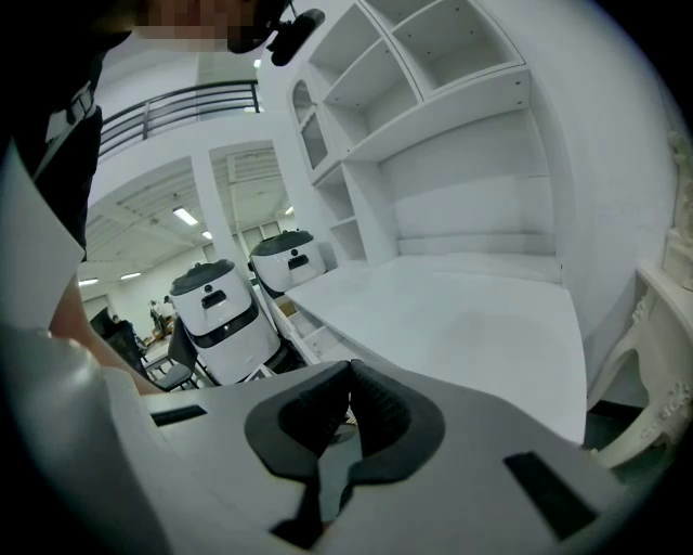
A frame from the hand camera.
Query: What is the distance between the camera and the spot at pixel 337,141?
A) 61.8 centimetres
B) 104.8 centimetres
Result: A) 61.8 centimetres
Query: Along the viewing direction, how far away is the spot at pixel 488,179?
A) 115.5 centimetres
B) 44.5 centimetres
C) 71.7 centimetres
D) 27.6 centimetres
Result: B) 44.5 centimetres
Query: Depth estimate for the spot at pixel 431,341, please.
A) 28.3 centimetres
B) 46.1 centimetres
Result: A) 28.3 centimetres
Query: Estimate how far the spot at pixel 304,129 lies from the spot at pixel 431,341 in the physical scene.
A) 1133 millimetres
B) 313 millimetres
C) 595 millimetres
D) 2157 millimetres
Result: A) 1133 millimetres
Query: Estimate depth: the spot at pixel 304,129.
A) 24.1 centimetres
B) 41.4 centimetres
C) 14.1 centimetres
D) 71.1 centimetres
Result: D) 71.1 centimetres
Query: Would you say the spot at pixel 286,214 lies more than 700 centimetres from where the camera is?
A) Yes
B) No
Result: B) No
